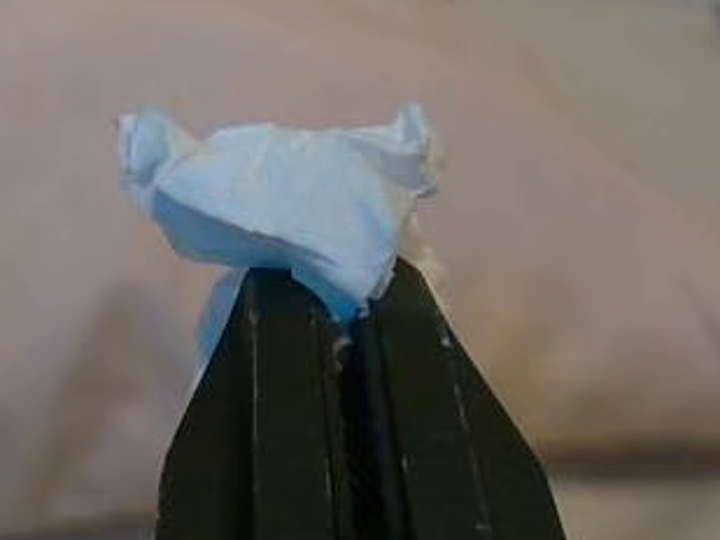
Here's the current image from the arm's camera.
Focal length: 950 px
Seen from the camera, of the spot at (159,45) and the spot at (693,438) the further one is the spot at (693,438).
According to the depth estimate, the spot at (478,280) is 10.3 in from the camera.
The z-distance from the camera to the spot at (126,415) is 9.2 in.
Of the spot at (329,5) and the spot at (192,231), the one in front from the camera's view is the spot at (192,231).
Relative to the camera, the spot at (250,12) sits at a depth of 10.6 in.
